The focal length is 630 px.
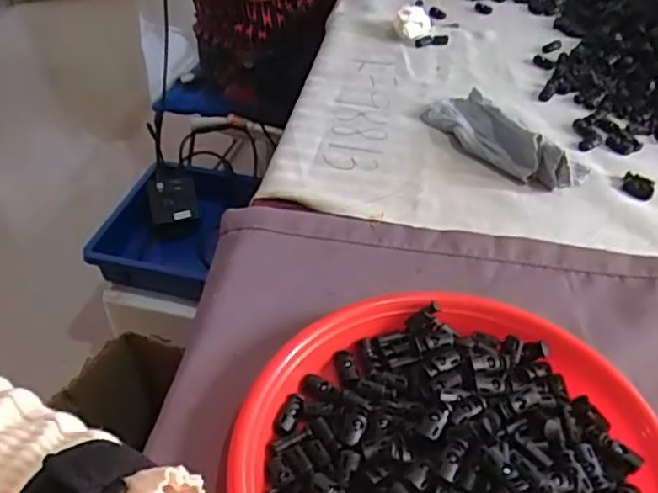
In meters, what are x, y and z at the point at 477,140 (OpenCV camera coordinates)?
(0.150, -0.107, 0.637)

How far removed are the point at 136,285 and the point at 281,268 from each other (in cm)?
48.1

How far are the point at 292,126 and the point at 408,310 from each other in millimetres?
304

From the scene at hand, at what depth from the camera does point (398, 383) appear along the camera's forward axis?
1.374 feet

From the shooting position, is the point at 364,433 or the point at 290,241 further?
the point at 290,241

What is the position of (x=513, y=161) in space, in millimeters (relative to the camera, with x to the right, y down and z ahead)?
(179, -82, 610)

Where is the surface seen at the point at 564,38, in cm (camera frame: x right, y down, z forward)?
(31.2, -27.6, 83.5)

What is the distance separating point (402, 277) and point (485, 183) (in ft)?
0.511

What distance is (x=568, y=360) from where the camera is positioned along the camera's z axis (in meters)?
0.428

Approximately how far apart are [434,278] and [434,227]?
60 mm

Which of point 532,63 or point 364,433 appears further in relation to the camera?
point 532,63

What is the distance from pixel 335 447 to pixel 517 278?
0.220 meters

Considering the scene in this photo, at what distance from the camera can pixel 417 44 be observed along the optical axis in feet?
2.711

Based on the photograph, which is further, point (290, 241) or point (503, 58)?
point (503, 58)

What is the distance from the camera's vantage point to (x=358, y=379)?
0.425m

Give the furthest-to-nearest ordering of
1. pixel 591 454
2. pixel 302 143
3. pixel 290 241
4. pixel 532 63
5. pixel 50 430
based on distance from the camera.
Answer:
pixel 532 63
pixel 302 143
pixel 290 241
pixel 591 454
pixel 50 430

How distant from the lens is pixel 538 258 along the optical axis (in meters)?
0.522

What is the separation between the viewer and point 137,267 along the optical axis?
901 millimetres

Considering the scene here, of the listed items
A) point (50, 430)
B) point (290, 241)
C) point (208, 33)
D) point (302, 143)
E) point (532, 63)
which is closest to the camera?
point (50, 430)

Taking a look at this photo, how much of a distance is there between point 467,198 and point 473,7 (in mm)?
482

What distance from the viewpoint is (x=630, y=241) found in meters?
0.544

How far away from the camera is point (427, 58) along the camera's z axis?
2.628ft

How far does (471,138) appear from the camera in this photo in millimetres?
642
